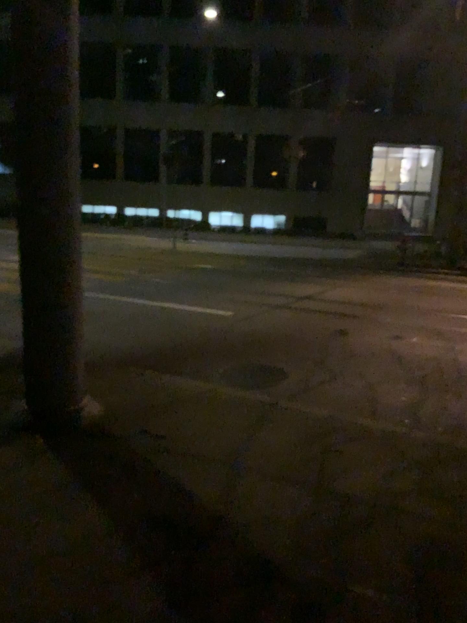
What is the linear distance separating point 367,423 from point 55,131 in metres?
2.93

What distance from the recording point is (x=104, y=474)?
285 cm

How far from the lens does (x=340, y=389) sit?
4.75m

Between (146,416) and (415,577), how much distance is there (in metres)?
2.17

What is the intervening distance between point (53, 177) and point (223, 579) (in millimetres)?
2506

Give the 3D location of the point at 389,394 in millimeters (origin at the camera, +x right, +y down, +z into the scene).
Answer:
(1416, 810, 4738)

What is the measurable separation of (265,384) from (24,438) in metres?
2.11

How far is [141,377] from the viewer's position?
470cm

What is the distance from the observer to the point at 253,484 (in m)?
2.76

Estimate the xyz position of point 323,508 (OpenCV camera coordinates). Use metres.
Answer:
(0.44, 0.99, 2.54)

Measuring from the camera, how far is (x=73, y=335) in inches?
141

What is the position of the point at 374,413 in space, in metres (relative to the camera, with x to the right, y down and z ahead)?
(1.13, 0.86, 4.15)

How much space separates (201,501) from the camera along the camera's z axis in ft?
8.44

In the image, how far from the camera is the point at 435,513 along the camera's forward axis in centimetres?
252

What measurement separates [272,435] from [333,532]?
1.15 meters

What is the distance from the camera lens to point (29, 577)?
204 centimetres

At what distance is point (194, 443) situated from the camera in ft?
10.8

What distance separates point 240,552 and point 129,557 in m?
0.47
